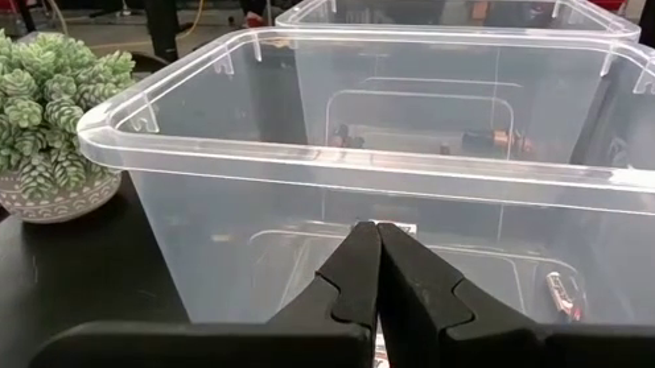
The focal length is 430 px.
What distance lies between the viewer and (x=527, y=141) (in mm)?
333

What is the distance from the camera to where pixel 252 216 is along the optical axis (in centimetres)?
19.3

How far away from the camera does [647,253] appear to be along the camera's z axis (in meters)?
0.18

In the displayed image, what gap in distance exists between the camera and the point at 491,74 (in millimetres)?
315

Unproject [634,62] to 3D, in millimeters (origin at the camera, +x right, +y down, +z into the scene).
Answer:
(195, -77, 262)

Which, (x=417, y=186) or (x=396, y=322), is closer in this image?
(x=396, y=322)

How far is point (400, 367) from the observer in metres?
0.08

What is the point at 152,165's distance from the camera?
16.8 centimetres

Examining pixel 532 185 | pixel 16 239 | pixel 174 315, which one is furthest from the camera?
pixel 16 239

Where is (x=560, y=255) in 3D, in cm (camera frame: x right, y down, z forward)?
(10.2, 3.1, 18.5)

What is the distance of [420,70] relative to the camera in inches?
12.70

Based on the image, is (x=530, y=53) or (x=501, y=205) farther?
(x=530, y=53)

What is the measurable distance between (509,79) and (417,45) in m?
0.07

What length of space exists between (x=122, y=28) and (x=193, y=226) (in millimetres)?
3973

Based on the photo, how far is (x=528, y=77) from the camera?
31.0 centimetres

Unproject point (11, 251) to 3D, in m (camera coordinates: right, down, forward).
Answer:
(-0.228, 0.048, 0.312)

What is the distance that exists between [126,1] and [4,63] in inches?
167.21

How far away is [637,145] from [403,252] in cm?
24.2

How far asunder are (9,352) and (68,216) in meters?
0.12

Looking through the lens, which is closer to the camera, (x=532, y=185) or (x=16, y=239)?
(x=532, y=185)

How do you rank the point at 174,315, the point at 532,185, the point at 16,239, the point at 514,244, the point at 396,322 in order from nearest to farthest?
1. the point at 396,322
2. the point at 532,185
3. the point at 514,244
4. the point at 174,315
5. the point at 16,239

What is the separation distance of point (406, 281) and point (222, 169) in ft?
0.34

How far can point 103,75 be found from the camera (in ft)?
1.02
